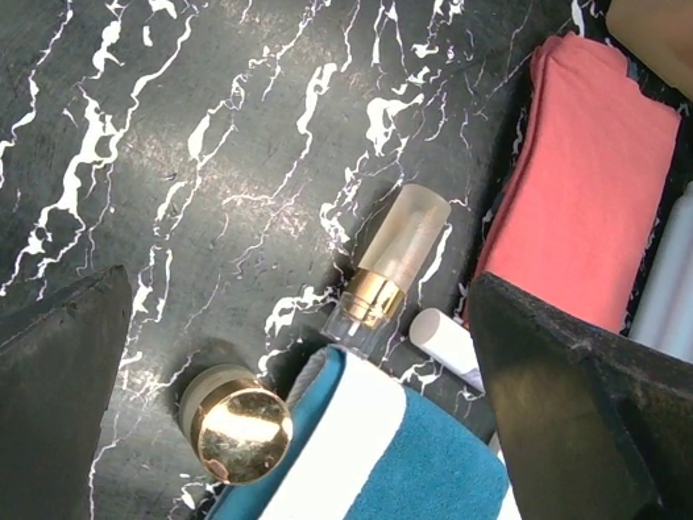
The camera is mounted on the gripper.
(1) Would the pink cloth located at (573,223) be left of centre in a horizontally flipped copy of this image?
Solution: yes
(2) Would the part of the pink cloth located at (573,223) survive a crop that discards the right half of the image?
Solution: no
